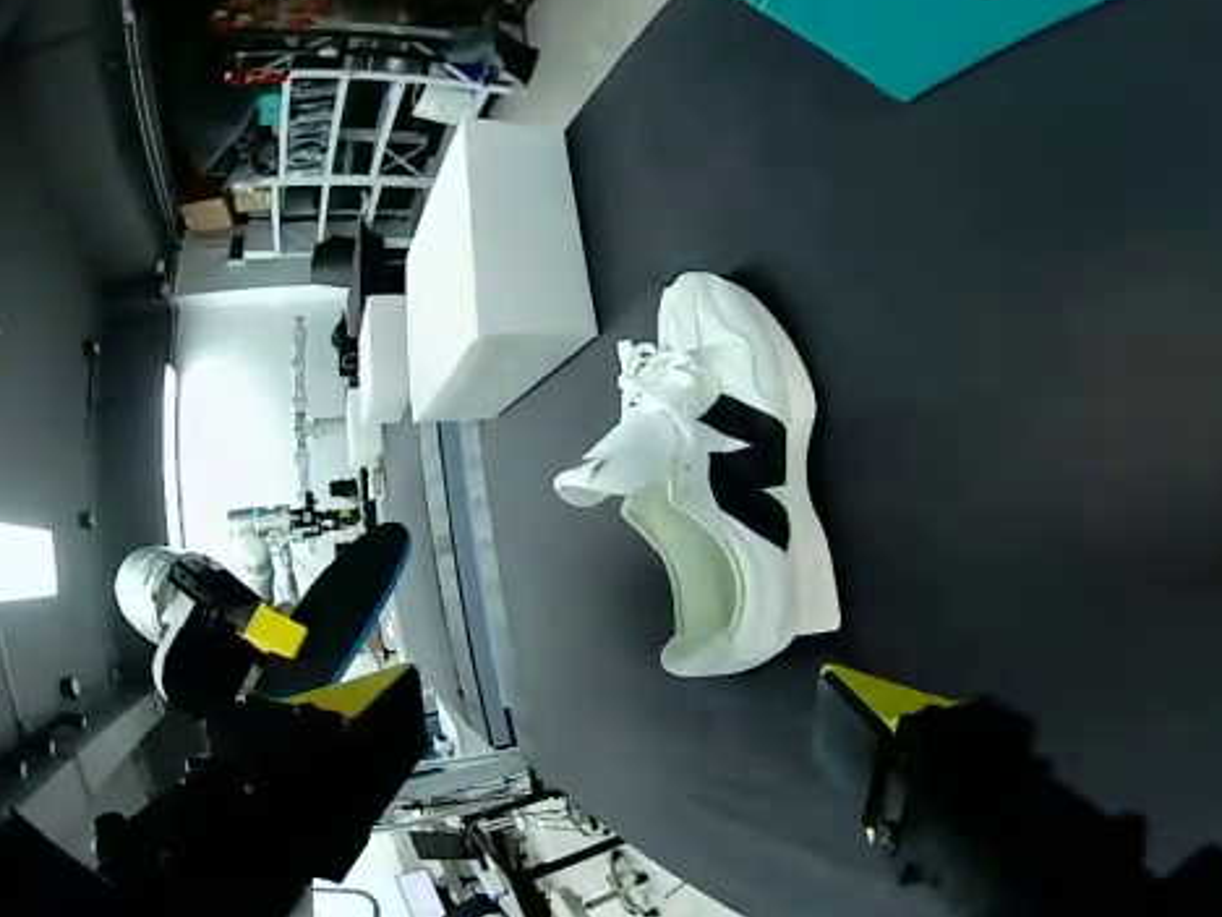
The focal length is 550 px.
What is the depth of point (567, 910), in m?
2.079
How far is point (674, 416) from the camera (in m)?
0.340
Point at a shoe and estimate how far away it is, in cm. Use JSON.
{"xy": [706, 448], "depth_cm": 34.0}
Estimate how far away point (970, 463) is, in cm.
26.6
